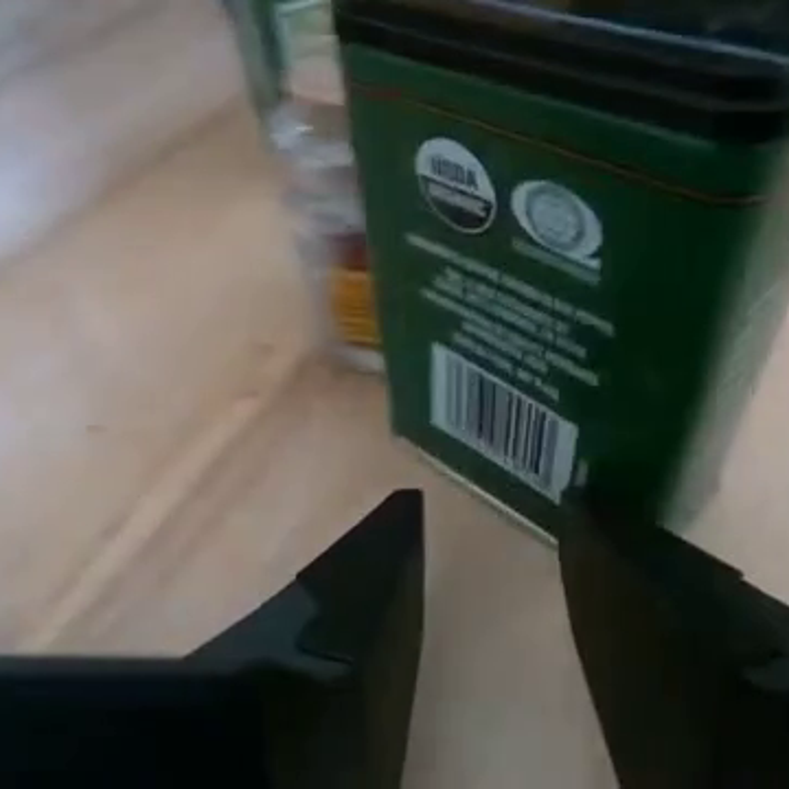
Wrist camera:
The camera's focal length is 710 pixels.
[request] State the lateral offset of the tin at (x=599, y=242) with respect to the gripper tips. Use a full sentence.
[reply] The lateral move that lines the hand up with the tin at (x=599, y=242) is 0.01 m right.
